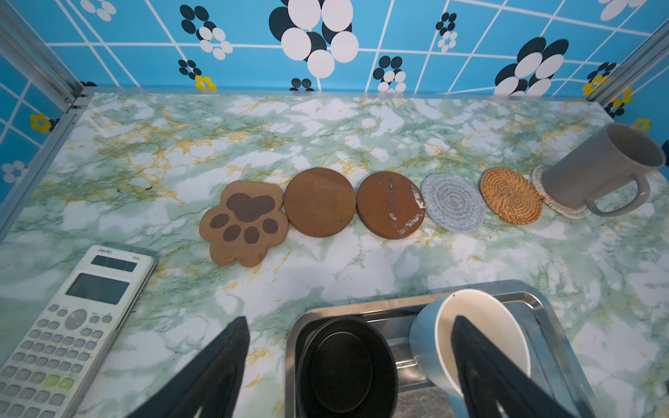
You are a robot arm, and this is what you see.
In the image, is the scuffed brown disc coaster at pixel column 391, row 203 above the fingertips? Yes.
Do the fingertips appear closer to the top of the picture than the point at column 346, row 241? No.
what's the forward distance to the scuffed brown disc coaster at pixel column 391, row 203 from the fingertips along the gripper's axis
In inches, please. 10.2in.
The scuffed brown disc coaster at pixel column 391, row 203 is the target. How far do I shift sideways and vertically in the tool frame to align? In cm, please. 7.0cm right / 8.9cm down.
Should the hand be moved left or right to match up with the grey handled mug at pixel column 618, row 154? Right.
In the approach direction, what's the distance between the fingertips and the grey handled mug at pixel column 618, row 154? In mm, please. 241mm.
